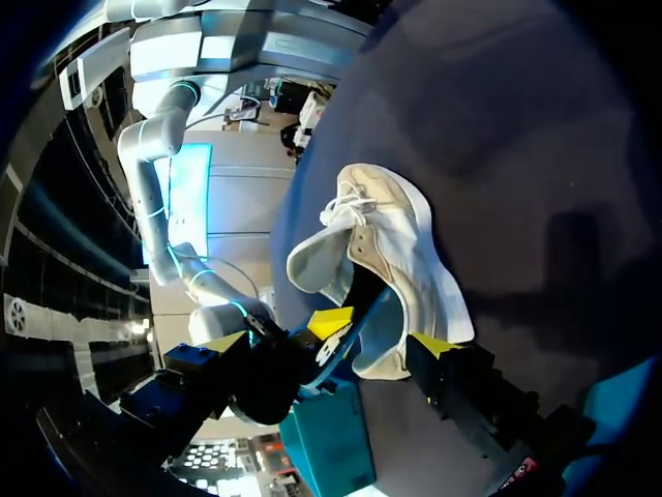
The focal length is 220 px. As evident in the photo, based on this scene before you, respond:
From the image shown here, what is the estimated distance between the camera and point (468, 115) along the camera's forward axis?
0.546ft

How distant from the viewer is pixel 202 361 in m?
0.063

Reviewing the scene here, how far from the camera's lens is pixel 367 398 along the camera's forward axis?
1.154ft

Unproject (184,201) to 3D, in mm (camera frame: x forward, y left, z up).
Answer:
(1536, 1230, 447)

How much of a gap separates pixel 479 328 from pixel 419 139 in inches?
9.28

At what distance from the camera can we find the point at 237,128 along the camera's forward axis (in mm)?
2651

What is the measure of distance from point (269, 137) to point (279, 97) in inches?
27.57

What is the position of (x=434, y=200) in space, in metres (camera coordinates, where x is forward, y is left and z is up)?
(0.230, -0.124, 0.062)

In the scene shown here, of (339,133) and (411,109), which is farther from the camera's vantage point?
(339,133)

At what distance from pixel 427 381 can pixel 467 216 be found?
6.99 inches

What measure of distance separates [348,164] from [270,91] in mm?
2704

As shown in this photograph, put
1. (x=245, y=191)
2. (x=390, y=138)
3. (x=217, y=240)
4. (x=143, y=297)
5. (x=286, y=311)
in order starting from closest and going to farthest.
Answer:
(x=390, y=138)
(x=286, y=311)
(x=217, y=240)
(x=245, y=191)
(x=143, y=297)

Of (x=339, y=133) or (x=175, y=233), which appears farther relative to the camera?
(x=175, y=233)

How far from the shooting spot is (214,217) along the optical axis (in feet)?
6.932

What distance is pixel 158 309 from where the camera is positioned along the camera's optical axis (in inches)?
66.01

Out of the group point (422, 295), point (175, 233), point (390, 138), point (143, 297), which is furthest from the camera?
point (143, 297)

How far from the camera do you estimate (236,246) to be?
2.170m

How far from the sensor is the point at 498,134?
0.141 m

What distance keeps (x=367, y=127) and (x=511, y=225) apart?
0.941 feet

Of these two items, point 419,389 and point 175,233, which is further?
point 175,233

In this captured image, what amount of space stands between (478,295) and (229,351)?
0.714 feet

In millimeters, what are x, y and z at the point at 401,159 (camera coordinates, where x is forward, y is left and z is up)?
(271, -101, 130)

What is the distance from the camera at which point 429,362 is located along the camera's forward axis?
0.081m
